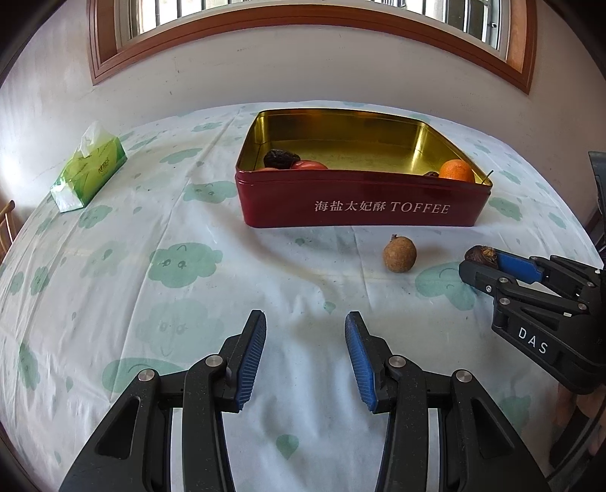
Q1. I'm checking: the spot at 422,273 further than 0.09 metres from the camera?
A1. Yes.

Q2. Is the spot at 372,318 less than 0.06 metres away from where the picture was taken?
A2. No.

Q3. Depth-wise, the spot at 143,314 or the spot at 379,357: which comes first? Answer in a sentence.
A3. The spot at 379,357 is nearer.

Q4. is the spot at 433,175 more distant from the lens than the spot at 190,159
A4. No.

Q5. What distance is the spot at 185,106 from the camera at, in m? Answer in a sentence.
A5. I'd estimate 0.538 metres.

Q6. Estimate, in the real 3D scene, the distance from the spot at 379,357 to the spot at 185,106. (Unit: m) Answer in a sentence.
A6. It comes to 0.785 metres.

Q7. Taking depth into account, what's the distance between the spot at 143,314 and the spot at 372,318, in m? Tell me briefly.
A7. ~0.158 metres

